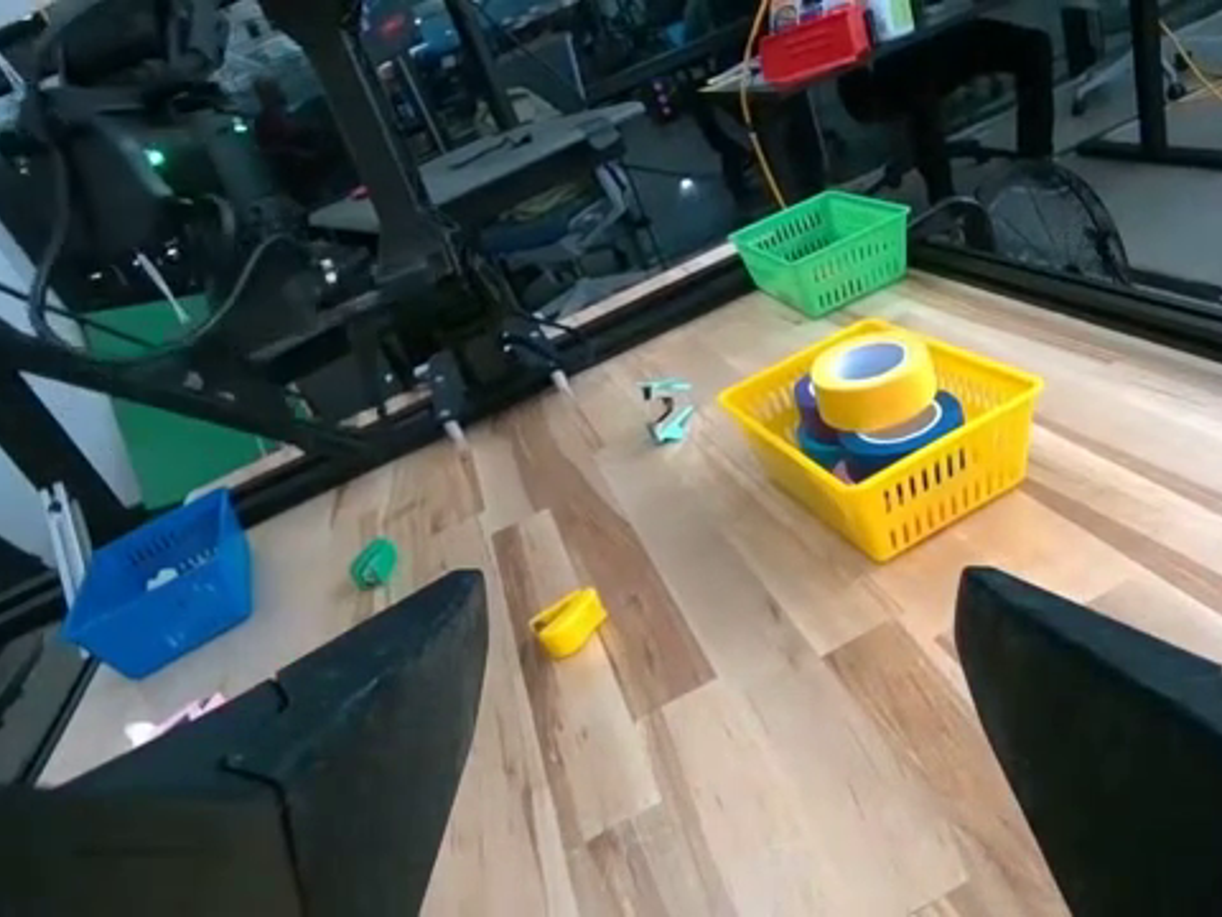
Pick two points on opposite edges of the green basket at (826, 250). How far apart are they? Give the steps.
Real size ≈ 14.5 cm
Opposite edges: (757, 284), (907, 213)
Size in the image = sqrt((907 - 757)^2 + (284 - 213)^2) = 166 px
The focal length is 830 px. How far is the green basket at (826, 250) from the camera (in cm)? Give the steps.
Distance = focal length * real size / size in the image = 830 * 14.5 / 166 = 72.5 cm
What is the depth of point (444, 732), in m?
0.09
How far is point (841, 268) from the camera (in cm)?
67.2
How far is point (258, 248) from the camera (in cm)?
45.9
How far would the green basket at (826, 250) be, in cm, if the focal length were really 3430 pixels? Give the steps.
Distance = focal length * real size / size in the image = 3430 * 14.5 / 166 = 299.6 cm
